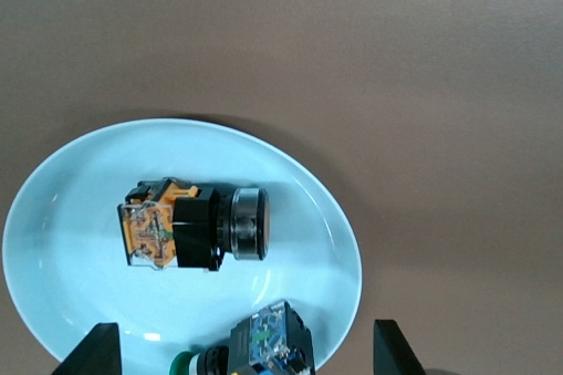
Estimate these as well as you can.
Is the light blue plate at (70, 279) positioned less than 33 centimetres from the arm's fingertips?
Yes
